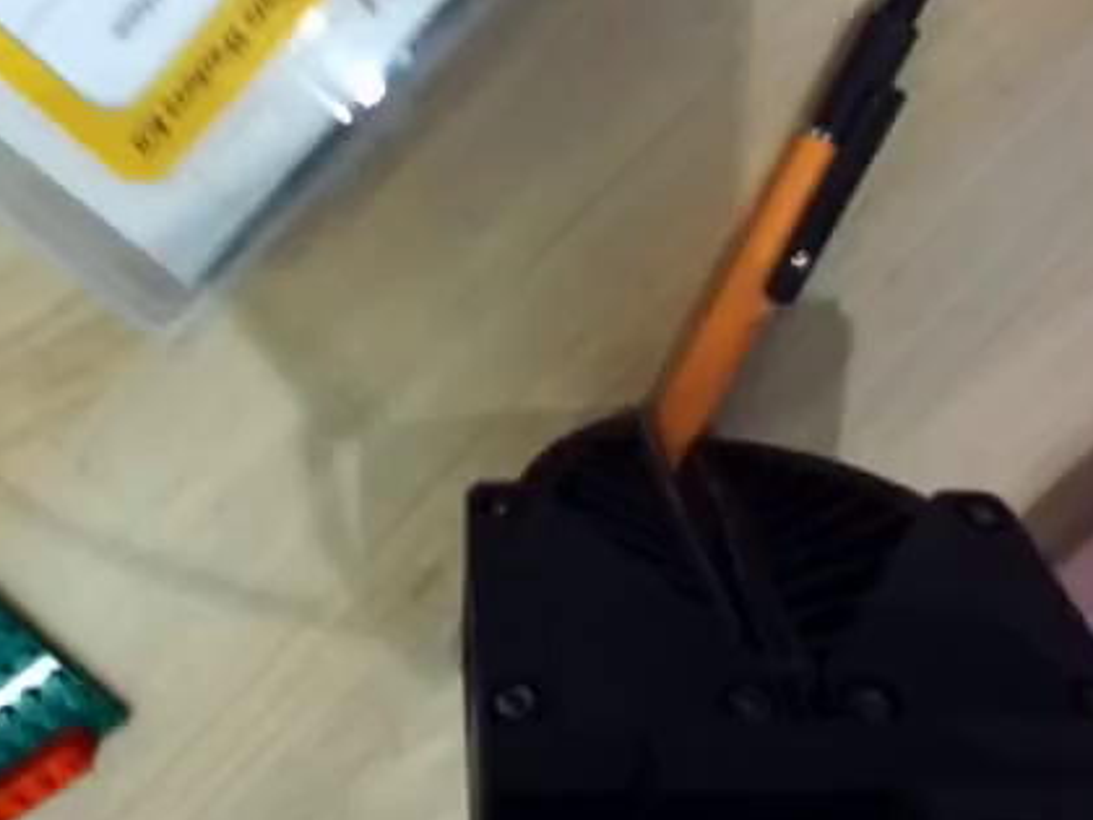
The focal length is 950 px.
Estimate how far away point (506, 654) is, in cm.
13.0
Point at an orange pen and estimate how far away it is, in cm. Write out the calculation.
Position in the image: (808, 196)
Edges: (762, 193), (830, 231)
Span in pixels = sqrt((830 - 762)**2 + (231 - 193)**2) = 78 px
Real span ~ 1.5 cm
Depth = focal length * real span / span in pixels = 950 * 1.5 / 78 = 18.3 cm
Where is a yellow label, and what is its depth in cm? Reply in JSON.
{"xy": [141, 134], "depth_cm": 14.3}
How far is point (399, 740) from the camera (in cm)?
23.5
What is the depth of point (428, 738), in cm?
23.6
